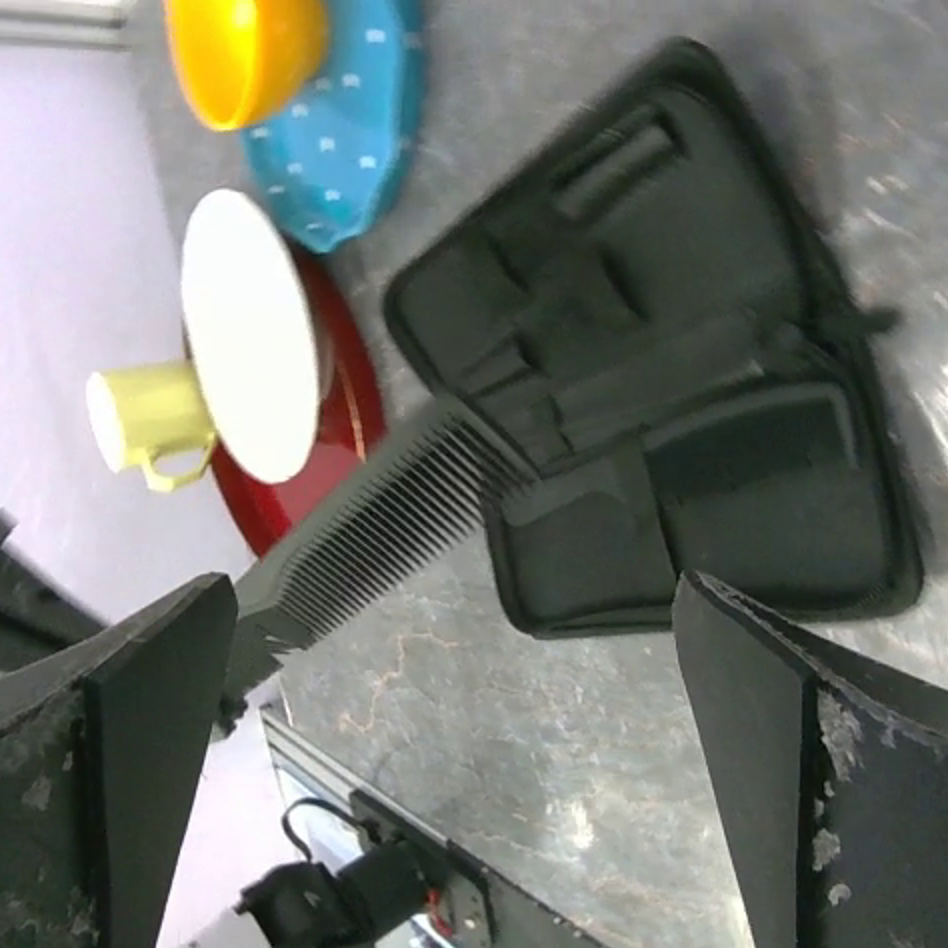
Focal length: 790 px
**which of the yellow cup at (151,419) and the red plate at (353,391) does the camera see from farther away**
The yellow cup.

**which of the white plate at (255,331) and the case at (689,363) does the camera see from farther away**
The white plate.

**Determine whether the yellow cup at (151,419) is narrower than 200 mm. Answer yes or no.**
Yes.

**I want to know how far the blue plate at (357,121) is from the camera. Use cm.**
Maybe 45 cm.

